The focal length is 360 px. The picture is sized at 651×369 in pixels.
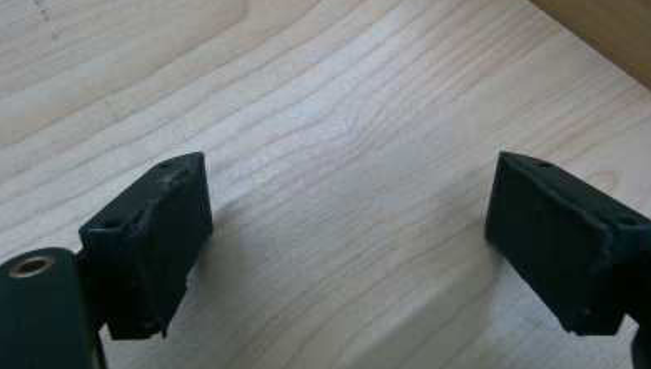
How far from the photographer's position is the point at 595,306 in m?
0.07

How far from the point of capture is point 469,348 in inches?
3.51

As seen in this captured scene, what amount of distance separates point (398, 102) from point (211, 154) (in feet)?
0.20

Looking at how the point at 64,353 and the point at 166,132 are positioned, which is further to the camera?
the point at 166,132

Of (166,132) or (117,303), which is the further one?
(166,132)

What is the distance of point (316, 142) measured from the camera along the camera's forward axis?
0.11 metres

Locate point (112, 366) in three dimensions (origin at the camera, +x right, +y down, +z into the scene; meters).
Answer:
(-0.051, 0.043, 0.086)

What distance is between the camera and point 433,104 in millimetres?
119

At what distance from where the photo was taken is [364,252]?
0.323 feet

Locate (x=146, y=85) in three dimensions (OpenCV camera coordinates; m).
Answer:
(-0.060, -0.033, 0.121)

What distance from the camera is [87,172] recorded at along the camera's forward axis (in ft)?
0.35

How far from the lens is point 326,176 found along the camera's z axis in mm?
108

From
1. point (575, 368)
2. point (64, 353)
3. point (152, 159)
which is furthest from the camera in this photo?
point (152, 159)

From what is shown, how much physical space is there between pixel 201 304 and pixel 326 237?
3.7 centimetres

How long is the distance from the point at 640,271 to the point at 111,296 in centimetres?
9.3

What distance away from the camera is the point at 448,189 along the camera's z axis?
0.350ft

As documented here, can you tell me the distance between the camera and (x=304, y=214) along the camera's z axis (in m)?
0.10

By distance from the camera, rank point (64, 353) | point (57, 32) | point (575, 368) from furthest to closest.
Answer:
1. point (57, 32)
2. point (575, 368)
3. point (64, 353)

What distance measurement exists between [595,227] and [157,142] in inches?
4.43

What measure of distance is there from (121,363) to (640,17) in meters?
0.18

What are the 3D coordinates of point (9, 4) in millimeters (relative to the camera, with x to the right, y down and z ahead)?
(-119, -68, 135)

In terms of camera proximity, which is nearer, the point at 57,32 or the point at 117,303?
the point at 117,303

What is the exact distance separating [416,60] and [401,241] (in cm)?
6.6
